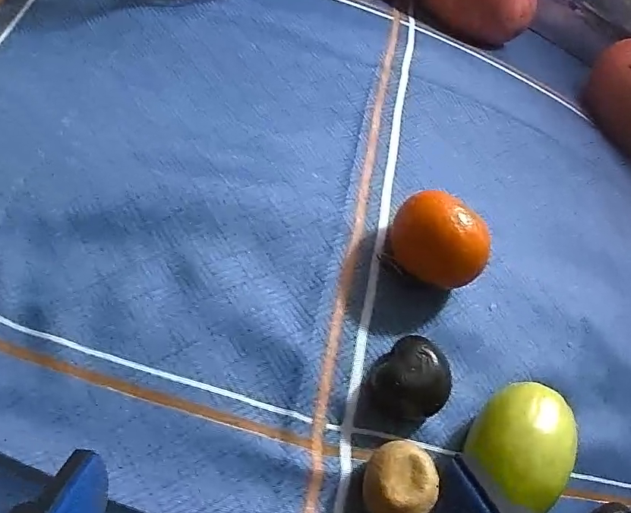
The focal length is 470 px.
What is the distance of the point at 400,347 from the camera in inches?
5.72

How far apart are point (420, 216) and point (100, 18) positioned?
7.19 inches

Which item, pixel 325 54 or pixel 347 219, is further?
pixel 325 54

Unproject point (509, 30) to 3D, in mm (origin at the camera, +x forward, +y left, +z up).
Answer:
(247, -121, 142)

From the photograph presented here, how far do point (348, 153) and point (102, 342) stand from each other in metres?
0.121

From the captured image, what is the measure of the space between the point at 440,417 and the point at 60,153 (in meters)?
0.172

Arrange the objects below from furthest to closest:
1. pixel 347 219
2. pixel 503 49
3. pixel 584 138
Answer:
pixel 503 49 > pixel 584 138 > pixel 347 219

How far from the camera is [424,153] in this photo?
20.4 centimetres

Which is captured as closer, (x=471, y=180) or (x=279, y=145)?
(x=279, y=145)

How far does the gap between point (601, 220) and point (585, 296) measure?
56 mm

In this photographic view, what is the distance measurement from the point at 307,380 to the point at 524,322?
9.6 centimetres

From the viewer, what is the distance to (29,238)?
0.141 m

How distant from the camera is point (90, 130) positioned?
0.166 meters

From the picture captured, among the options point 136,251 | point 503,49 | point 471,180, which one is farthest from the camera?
point 503,49

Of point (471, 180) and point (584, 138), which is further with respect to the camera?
point (584, 138)

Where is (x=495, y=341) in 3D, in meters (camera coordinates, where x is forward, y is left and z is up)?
(0.171, -0.071, -0.031)

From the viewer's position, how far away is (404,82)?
0.728 feet

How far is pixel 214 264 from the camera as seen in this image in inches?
6.09

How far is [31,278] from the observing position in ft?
0.444

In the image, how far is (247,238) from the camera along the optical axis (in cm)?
16.2

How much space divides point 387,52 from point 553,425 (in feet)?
0.633

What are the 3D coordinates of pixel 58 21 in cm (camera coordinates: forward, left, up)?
(19.0, 12.5, 12.6)

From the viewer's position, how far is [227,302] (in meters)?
0.150
